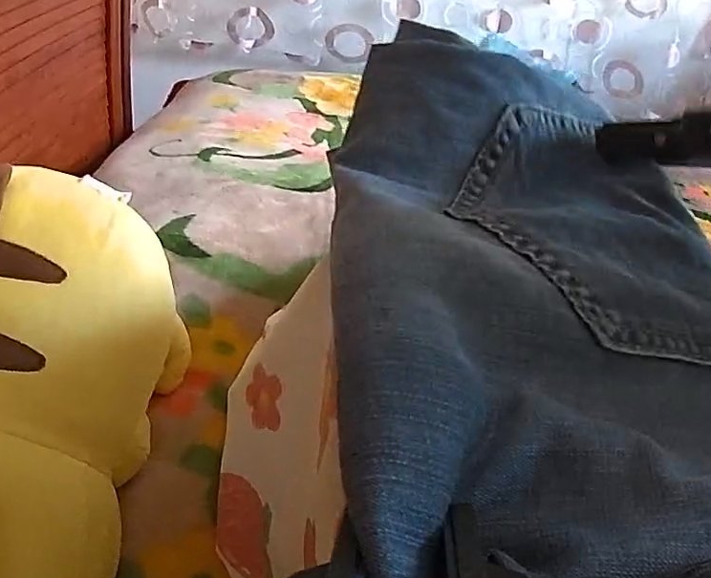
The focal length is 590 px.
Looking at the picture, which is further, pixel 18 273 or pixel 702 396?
pixel 18 273

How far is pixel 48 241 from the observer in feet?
1.14

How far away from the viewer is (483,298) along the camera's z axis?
15.1 cm

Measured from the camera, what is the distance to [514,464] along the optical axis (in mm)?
114

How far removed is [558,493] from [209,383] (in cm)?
40.7

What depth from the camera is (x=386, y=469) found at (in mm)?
105

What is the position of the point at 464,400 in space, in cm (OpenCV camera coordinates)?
(2.3, 2.3, 12.2)

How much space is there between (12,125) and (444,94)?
0.67 m

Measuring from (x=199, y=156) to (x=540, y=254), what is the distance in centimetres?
71.7

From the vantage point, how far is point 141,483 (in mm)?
399

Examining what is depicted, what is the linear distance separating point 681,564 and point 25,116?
0.84 meters

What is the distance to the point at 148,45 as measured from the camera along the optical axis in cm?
180.3

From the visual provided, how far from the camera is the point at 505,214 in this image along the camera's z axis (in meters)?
0.19

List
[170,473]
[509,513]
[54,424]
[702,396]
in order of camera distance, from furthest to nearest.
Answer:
1. [170,473]
2. [54,424]
3. [702,396]
4. [509,513]

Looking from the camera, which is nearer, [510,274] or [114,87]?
[510,274]

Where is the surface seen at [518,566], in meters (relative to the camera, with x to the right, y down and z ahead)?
(0.031, 0.052, 0.101)

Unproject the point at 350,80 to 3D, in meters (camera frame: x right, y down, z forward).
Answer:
(-0.018, -0.446, 1.212)

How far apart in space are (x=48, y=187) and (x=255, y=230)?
0.997 ft

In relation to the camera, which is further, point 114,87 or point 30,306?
point 114,87

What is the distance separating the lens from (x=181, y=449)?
1.400 ft

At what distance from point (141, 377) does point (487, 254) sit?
1.047 ft

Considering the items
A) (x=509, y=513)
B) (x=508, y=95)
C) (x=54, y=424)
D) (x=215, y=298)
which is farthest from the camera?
(x=215, y=298)

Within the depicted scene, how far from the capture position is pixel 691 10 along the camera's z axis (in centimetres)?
162.4
